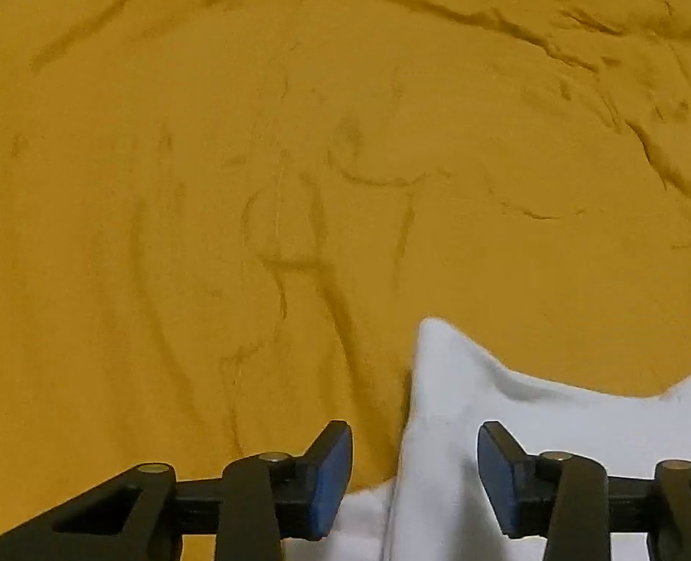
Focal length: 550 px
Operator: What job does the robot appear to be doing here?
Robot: Handling a white cloth
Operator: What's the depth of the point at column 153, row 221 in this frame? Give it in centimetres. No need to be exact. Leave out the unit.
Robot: 28
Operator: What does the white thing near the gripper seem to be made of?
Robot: It seems to be made of soft fabric.
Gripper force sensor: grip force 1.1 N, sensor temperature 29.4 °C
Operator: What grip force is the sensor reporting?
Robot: The sensor reports a grip force of 1.1 N.
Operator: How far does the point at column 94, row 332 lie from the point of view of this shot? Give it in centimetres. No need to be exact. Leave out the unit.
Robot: 22
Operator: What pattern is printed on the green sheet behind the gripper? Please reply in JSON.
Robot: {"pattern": null, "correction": "The sheet is mustard yellow, not green, and it looks plain with creases."}
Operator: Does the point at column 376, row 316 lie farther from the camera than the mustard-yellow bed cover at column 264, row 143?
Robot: No.
